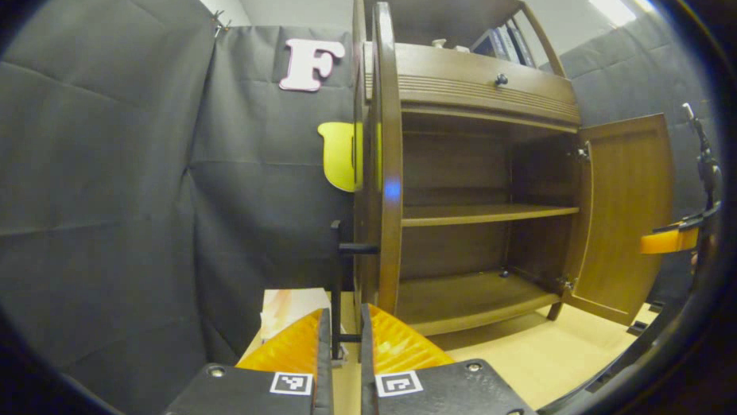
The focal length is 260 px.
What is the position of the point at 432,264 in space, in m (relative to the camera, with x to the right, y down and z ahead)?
(0.084, 0.085, 0.318)

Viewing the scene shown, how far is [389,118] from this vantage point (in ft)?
0.423

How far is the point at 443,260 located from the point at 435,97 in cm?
23.7

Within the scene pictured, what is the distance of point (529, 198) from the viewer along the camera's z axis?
287 mm

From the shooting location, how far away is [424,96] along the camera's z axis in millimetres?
158

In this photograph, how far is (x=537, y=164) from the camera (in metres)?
0.272

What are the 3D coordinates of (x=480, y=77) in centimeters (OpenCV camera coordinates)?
(9.2, -11.2, 16.1)

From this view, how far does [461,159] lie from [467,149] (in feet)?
0.056

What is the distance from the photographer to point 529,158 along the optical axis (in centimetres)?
28.6

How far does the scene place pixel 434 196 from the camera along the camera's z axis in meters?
0.305

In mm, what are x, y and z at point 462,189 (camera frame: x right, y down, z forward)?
(121, -24, 311)

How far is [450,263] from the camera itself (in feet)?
1.059

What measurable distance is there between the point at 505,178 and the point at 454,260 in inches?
5.75

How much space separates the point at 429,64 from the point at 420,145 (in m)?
0.145

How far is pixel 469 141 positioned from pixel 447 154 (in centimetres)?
4.0

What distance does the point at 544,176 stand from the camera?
0.260 metres

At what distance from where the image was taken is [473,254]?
32.8 centimetres
